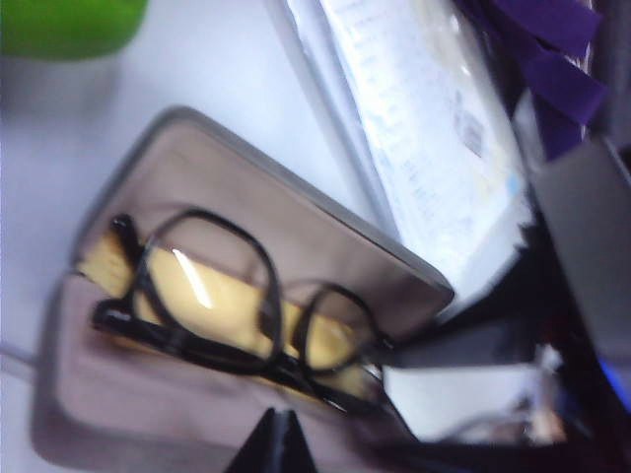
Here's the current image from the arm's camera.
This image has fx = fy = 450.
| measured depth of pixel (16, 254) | 14.4 centimeters |
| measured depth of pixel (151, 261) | 15.1 centimeters |
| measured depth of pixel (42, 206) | 15.0 centimeters |
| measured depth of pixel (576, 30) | 33.2 centimeters |
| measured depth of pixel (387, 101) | 27.4 centimeters |
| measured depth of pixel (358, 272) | 18.4 centimeters |
